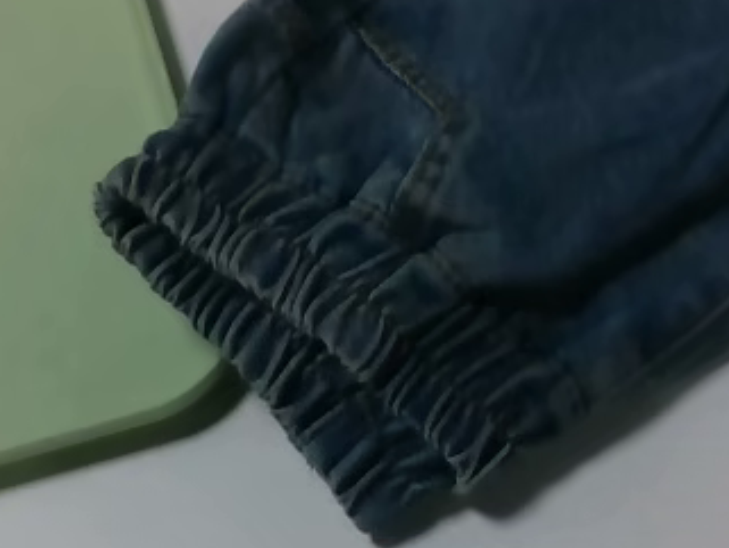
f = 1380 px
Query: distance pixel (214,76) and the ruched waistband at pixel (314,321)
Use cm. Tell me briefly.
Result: Best guess: 9.2 cm.
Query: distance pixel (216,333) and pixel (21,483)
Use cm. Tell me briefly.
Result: Best guess: 7.3 cm.
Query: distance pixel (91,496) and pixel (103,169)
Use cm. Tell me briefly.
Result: Best guess: 11.7 cm.
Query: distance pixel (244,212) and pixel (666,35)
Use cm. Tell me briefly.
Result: Best guess: 14.6 cm.
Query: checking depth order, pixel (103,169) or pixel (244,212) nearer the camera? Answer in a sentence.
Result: Pixel (244,212) is closer.
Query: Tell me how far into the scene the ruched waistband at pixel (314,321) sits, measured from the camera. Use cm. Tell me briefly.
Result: Estimated at 36.3 cm.
